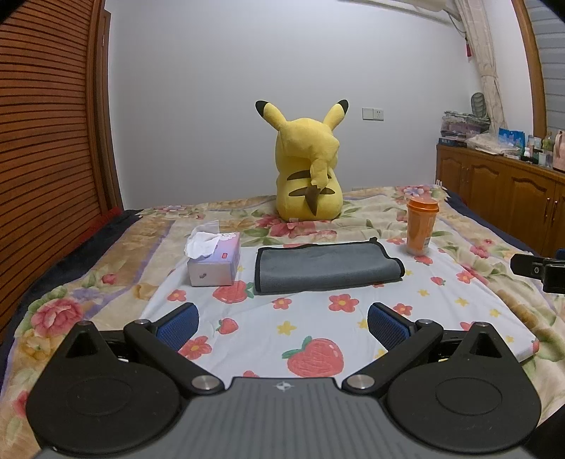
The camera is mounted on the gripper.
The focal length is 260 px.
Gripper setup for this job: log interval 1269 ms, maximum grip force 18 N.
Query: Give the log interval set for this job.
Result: 1269 ms
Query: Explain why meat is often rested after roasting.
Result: Resting lets the juices settle back through the meat so fewer run out when it is cut.
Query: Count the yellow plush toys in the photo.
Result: One plush toy
Query: please estimate depth for the white fruit-print cloth located at <318, 328>
Report lengths in cm.
Result: 37.7
Query: Tell me the distance from the viewpoint to the tissue box located at <214, 263>. Report lengths in cm.
Result: 47.8
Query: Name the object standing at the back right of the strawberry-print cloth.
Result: It is an orange cup-shaped container.
Query: What's the distance from my viewpoint to the spot located at <423, 204> (cm)?
Result: 52.7
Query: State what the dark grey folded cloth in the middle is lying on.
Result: The white cloth with strawberries and flowers
